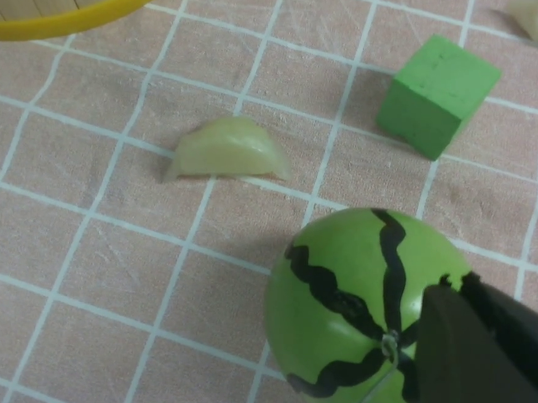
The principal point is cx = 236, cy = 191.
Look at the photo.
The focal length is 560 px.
What are the camera-frame x, y, z coordinates of the toy watermelon, in inches? The axes are x forward, y left, z up.
(7.0, -1.5, -0.9)
